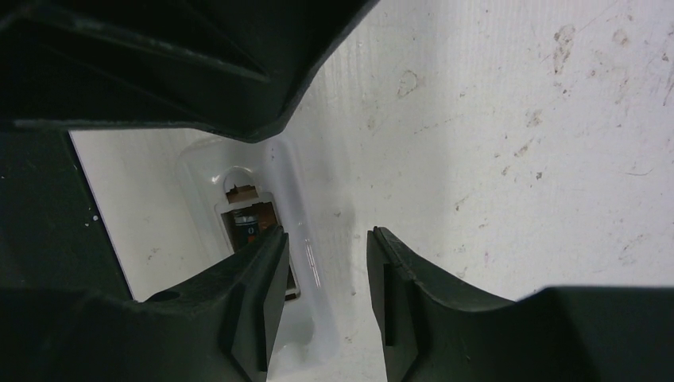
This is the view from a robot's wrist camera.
### Depth estimate for the point at [56, 134], please.
13.9 cm

### what is distance of the point at [309, 194] to the camera
16.9 cm

### Tell me which of the point at [614, 180] and the point at [269, 185] is more distant from the lens.
The point at [614, 180]

